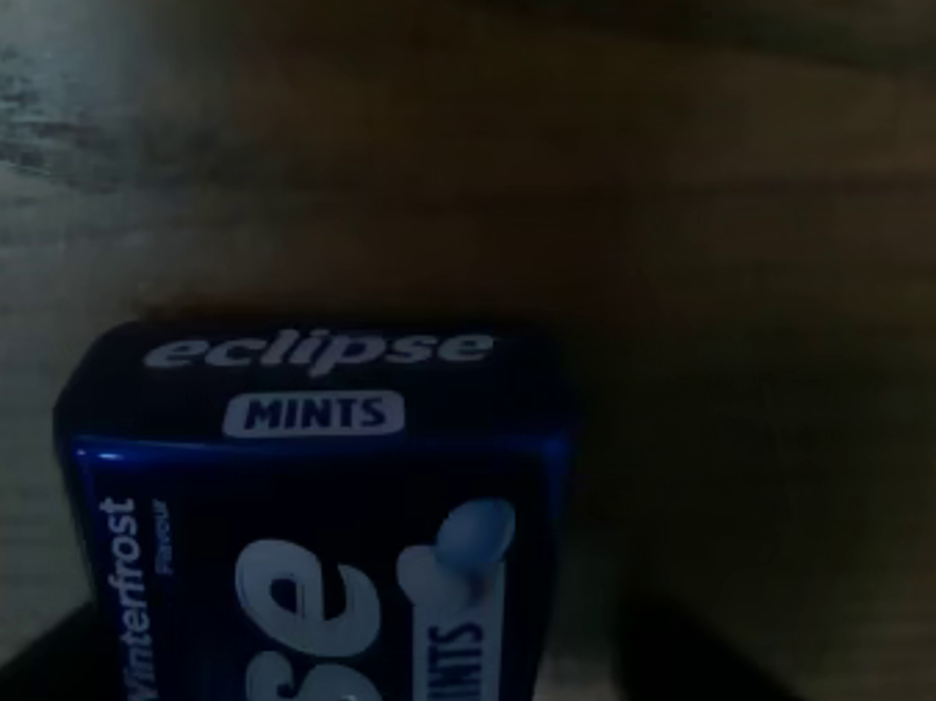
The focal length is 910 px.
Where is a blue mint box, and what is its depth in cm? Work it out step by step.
Pixel: (317, 572)
Endpoints: (90, 563), (552, 563)
Apparent span = 552 - 90 = 462 px
Real span ≈ 3.5 cm
Distance from the camera = focal length · real span / apparent span = 910 · 3.5 / 462 = 6.9 cm
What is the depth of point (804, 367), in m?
0.089
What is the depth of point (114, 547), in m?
0.068
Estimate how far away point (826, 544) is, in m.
0.097
